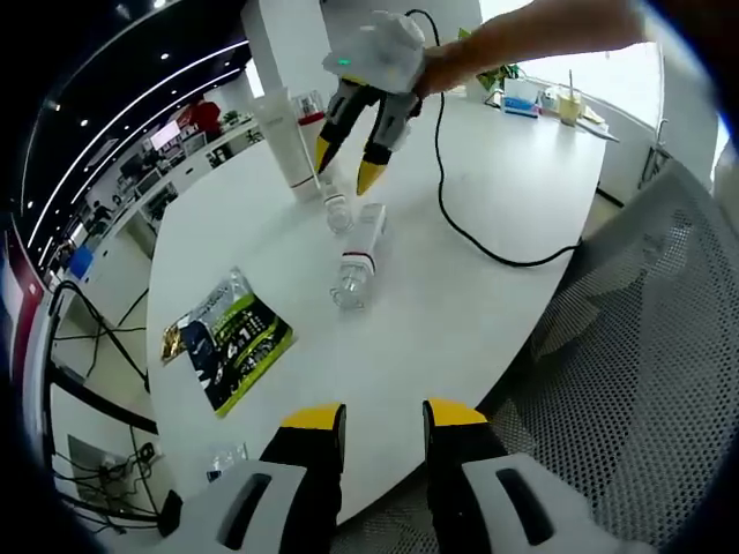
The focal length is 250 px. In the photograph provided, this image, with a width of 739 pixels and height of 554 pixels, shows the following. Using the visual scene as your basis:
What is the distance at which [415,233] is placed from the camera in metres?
0.260

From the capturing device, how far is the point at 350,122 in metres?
0.225

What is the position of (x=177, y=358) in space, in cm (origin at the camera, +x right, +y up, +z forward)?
(-24.6, -8.0, 21.1)

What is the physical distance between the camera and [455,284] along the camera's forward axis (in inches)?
8.29

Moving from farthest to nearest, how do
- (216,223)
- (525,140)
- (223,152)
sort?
(223,152) > (525,140) > (216,223)

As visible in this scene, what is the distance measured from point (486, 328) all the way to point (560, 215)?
21.2 cm

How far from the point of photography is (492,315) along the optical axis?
18.6cm

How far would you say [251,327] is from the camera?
0.703ft

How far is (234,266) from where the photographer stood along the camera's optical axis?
0.287 m

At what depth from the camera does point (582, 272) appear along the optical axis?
0.189 meters

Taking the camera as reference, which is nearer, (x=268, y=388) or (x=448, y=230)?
(x=268, y=388)

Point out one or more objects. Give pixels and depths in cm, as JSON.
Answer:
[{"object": "red-collared pump bottle", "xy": [310, 128], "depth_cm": 27.3}, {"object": "white tube", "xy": [281, 141], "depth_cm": 26.7}]

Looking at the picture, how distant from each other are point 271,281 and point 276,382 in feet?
0.393

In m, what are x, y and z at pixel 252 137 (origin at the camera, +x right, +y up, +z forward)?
(-2.387, 2.858, 3.404)

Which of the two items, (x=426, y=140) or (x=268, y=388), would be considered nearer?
(x=268, y=388)

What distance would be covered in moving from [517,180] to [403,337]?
12.04 inches

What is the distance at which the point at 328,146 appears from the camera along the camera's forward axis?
23.8 centimetres

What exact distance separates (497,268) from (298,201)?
0.302 meters
